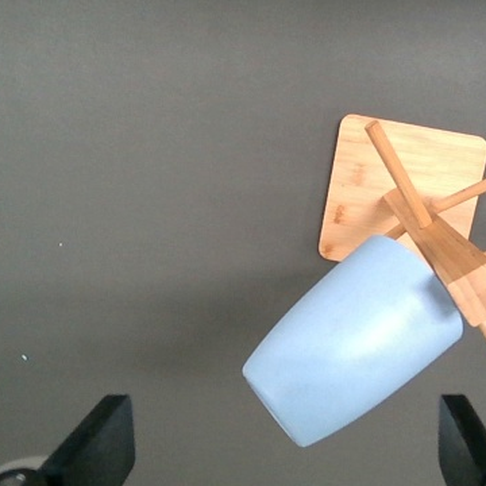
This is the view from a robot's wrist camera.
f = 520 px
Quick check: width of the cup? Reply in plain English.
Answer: 6.9 cm or so.
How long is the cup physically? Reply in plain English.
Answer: My estimate is 10.8 cm.
